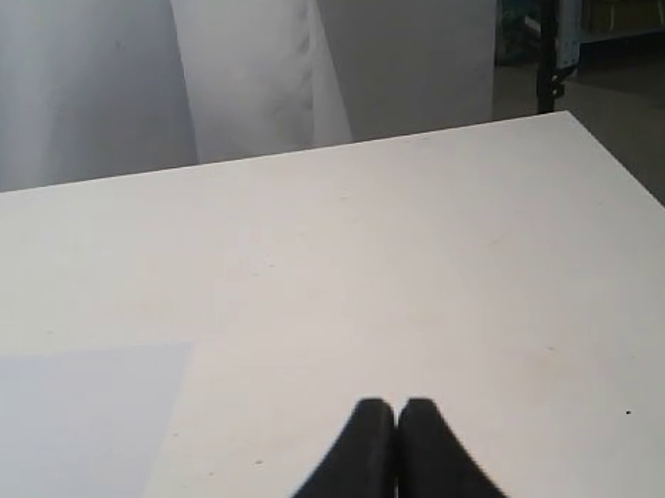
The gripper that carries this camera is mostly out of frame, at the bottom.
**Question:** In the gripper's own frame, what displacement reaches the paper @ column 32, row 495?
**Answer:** 0.170 m to the left / 0.137 m down / 0.188 m forward

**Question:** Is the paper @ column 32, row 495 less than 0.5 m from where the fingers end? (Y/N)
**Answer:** Y

